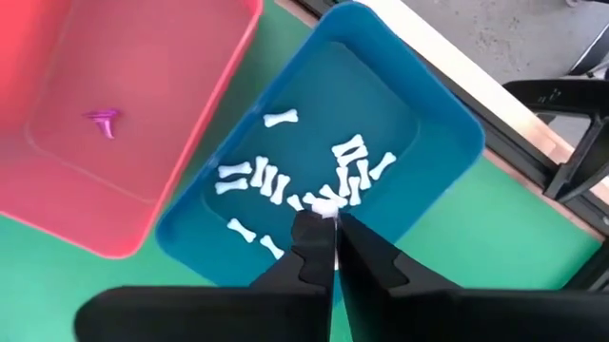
Depth to the white bones seen at column 268, row 180, please. about 23.3 cm
what depth is the point at column 63, row 97 at about 21.4 cm
Which one's further back, the point at column 17, row 161 or the point at column 15, row 251? the point at column 15, row 251
Find the distance between the white bones seen at column 268, row 180 and the point at column 557, row 231. about 27.5 cm
how far away is the point at column 557, row 231 from the camera in this shot about 28.8 cm
How far off is the point at column 449, row 130 from whoever took this picture? about 20.6 cm
